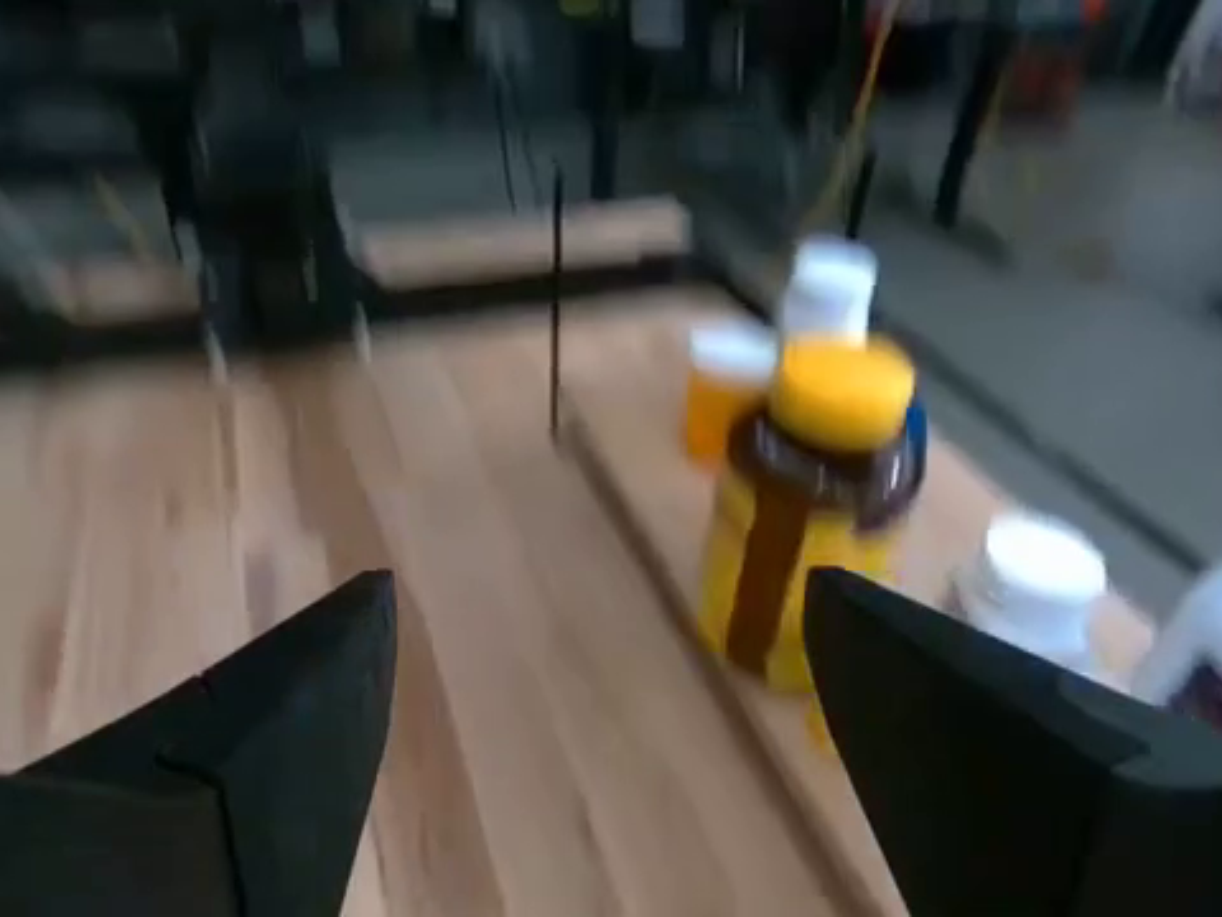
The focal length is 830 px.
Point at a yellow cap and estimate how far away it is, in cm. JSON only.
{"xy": [843, 383], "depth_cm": 27.6}
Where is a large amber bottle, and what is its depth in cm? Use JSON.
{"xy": [821, 475], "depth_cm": 28.1}
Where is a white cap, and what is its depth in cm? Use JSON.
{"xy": [828, 294], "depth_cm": 44.2}
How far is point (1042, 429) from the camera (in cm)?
194.9
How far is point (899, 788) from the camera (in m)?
0.084
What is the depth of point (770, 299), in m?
0.686
